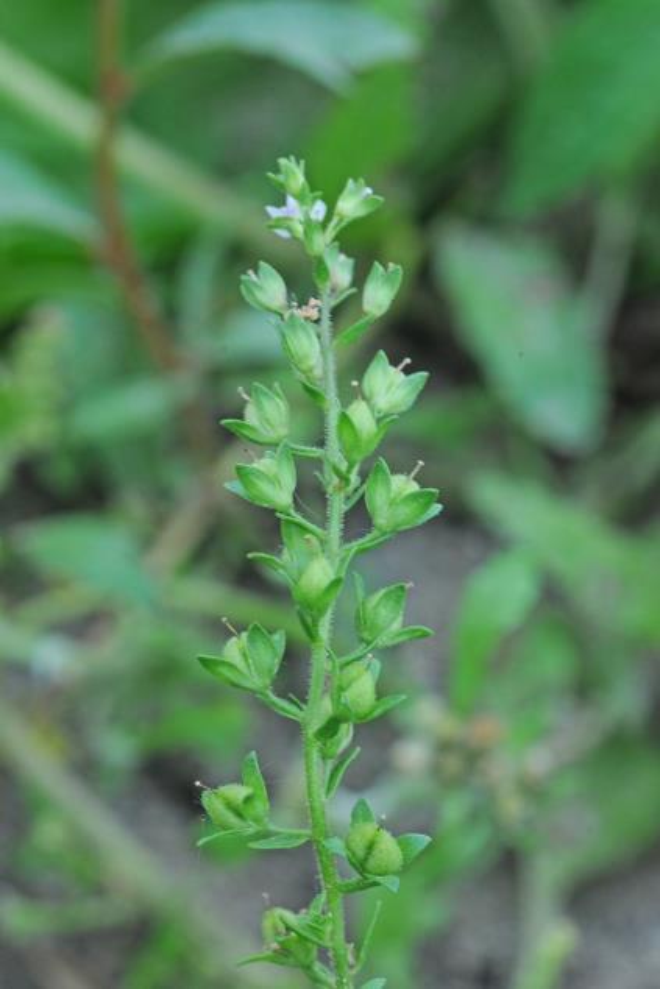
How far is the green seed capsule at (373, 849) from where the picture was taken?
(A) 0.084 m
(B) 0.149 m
(B)

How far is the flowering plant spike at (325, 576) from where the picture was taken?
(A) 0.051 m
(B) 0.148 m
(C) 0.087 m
(B)

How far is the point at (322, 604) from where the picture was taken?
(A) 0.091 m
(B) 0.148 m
(B)

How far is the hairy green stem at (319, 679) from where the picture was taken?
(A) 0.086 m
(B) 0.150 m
(B)

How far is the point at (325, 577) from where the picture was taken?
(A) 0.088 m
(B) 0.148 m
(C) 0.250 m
(B)

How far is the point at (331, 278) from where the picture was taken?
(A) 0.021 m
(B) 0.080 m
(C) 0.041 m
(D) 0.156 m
(D)

